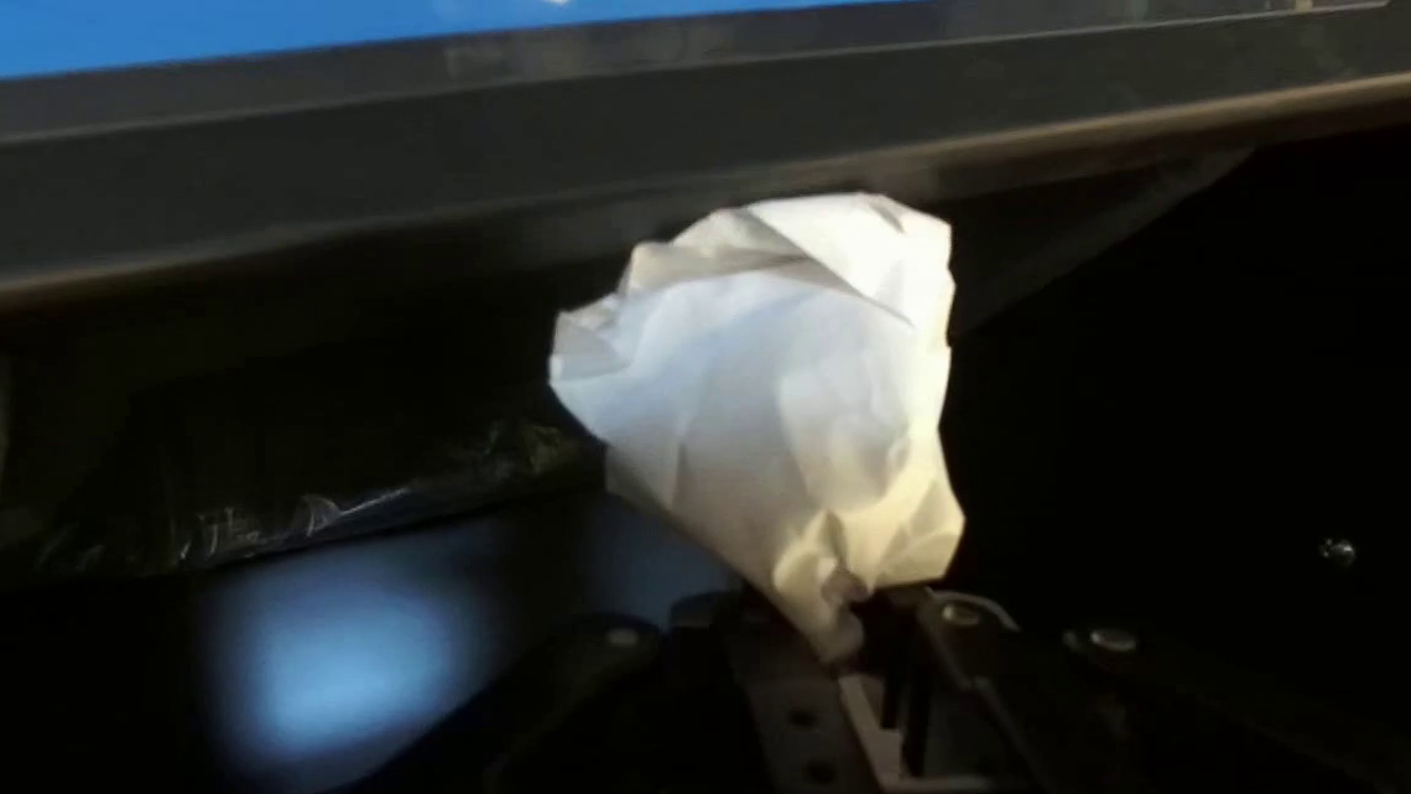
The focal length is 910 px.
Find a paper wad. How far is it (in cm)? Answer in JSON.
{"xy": [771, 384], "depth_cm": 12.9}
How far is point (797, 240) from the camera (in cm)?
13.1
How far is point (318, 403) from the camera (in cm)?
50.5
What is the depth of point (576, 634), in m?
0.121
